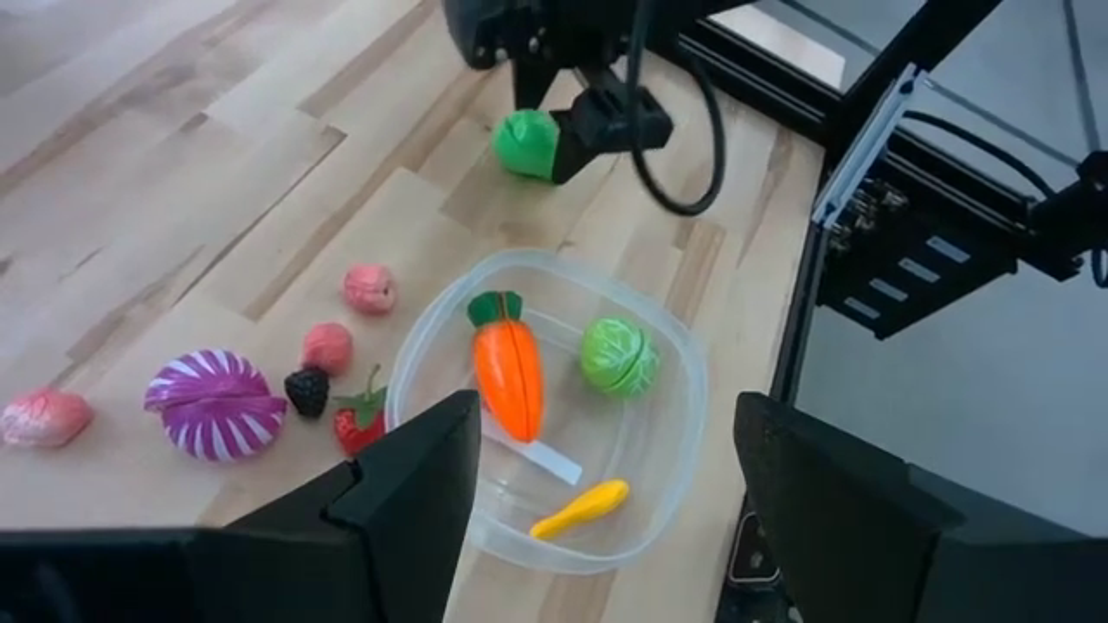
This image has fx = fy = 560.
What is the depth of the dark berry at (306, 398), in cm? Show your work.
Real size ≈ 2.6 cm
Opposite edges: (306, 367), (306, 416)
Apparent size = 416 − 367 = 49 px
Depth = focal length × real size / apparent size = 560 × 2.6 / 49 = 29.7 cm
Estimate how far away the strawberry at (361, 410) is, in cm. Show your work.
Real size ≈ 2.1 cm
Opposite edges: (340, 410), (382, 411)
Apparent size = √((382 − 340)² + (411 − 410)²) = 42 px
Depth = focal length × real size / apparent size = 560 × 2.1 / 42 = 28.0 cm
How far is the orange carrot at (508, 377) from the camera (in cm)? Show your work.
Real size ≈ 8.6 cm
Opposite edges: (498, 293), (516, 439)
Apparent size = √((516 − 498)² + (439 − 293)²) = 147 px
Depth = focal length × real size / apparent size = 560 × 8.6 / 147 = 32.8 cm
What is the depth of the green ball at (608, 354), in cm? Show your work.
Real size ≈ 4.7 cm
Opposite edges: (580, 348), (656, 365)
Apparent size = √((656 − 580)² + (365 − 348)²) = 78 px
Depth = focal length × real size / apparent size = 560 × 4.7 / 78 = 33.7 cm
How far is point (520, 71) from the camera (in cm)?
40.1
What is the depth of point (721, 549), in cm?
34.3
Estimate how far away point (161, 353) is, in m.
0.308
